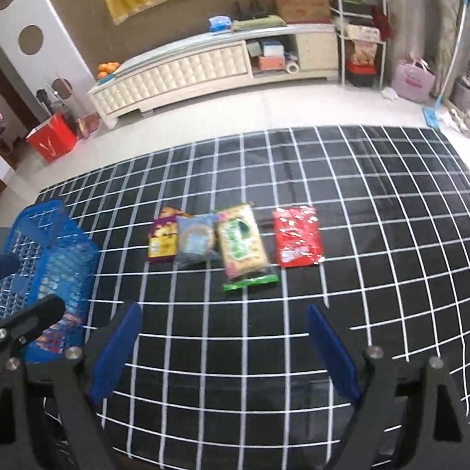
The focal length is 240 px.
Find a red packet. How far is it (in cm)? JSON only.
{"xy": [297, 237], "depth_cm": 29.6}
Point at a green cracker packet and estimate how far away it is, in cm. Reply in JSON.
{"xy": [242, 246], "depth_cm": 30.2}
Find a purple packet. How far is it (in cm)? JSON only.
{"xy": [161, 241], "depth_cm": 34.1}
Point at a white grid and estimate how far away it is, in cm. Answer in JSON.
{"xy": [379, 246], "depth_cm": 26.5}
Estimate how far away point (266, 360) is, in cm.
24.0
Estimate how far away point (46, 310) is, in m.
0.103
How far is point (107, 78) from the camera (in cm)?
123.0
